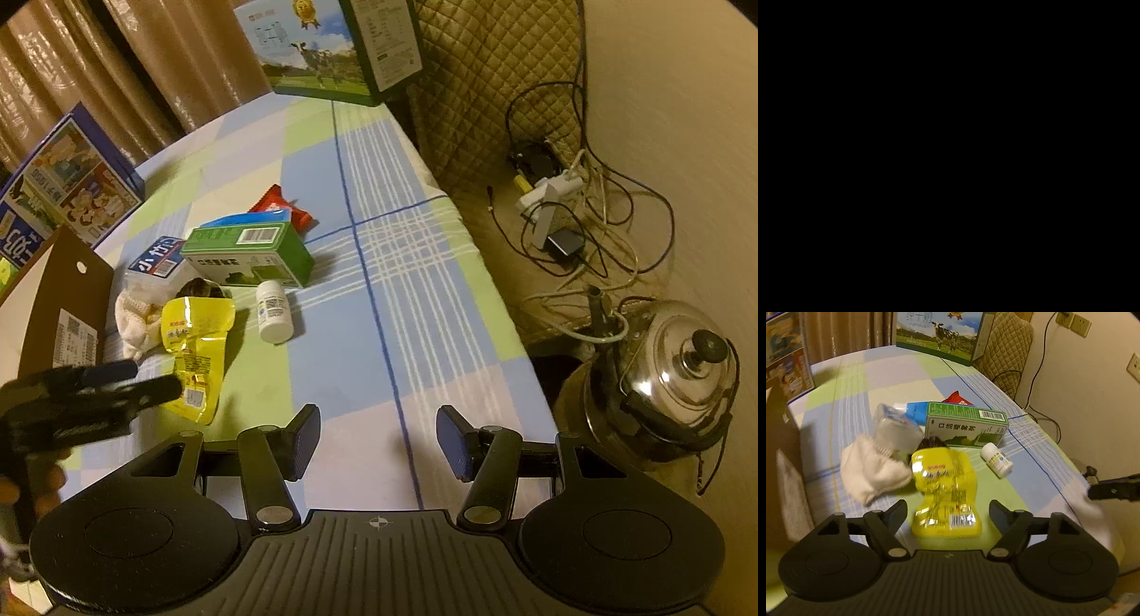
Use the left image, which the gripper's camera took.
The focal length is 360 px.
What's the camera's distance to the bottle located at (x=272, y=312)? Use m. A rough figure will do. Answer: 0.27 m.
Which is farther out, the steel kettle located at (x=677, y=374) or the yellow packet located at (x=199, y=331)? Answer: The steel kettle.
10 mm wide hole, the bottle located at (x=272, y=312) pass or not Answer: No.
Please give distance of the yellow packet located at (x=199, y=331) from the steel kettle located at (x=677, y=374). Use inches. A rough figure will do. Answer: 20 in.
